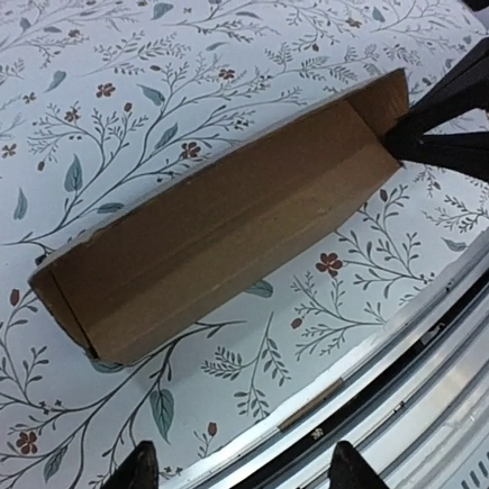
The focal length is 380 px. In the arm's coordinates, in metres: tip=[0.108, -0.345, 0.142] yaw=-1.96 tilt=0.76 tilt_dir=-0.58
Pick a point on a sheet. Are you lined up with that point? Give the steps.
Sheet: pixel (41, 112)
Going straight down, the gripper lands at: (205, 417)
Gap right in the image ≈ -0.146 m
Gap up in the image ≈ 0.221 m
Image right, in the arm's axes = (cos(yaw), sin(yaw)) = (cos(-1.96), sin(-1.96)) = (-0.379, -0.925)
Image up, in the arm's axes = (-sin(yaw), cos(yaw)) = (0.925, -0.379)
Move = gap right * image right + gap up * image up = -0.146 * (-0.379, -0.925) + 0.221 * (0.925, -0.379) = (0.260, 0.051) m
Goal = tip + move = (0.108, -0.345) + (0.260, 0.051) = (0.368, -0.294) m
Distance to move = sqrt(0.260^2 + 0.051^2) = 0.265 m
Lined up (within 0.02 m)? 0.265 >= 0.02, so no
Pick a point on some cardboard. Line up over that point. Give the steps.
Cardboard: pixel (130, 283)
Going straight down, the gripper lands at: (205, 417)
Gap right in the image ≈ -0.037 m
Gap up in the image ≈ 0.059 m
Image right, in the arm's axes = (cos(yaw), sin(yaw)) = (cos(-1.96), sin(-1.96)) = (-0.379, -0.925)
Image up, in the arm's axes = (-sin(yaw), cos(yaw)) = (0.925, -0.379)
Move = gap right * image right + gap up * image up = -0.037 * (-0.379, -0.925) + 0.059 * (0.925, -0.379) = (0.069, 0.012) m
Goal = tip + move = (0.108, -0.345) + (0.069, 0.012) = (0.177, -0.333) m
Distance to move = sqrt(0.069^2 + 0.012^2) = 0.070 m
Already lined up (within 0.02 m)? 0.070 >= 0.02, so no
